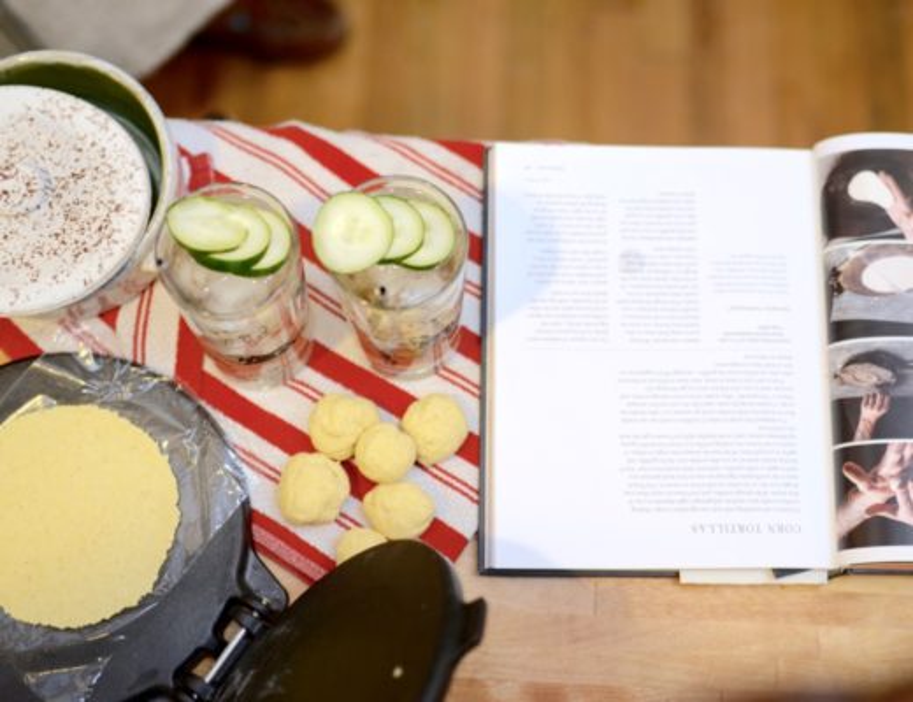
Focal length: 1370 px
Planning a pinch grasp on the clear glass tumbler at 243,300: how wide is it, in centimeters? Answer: 7.2 cm
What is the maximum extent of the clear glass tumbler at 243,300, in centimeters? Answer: 11.9 cm
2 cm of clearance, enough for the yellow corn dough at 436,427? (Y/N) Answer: N
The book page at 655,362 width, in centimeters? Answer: 21.3 cm
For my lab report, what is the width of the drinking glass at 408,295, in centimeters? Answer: 7.0 cm
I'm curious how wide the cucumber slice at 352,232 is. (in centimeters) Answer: 4.4 cm
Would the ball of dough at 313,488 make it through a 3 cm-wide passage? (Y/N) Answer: N
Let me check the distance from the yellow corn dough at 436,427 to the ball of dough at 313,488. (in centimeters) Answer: 8.3 cm
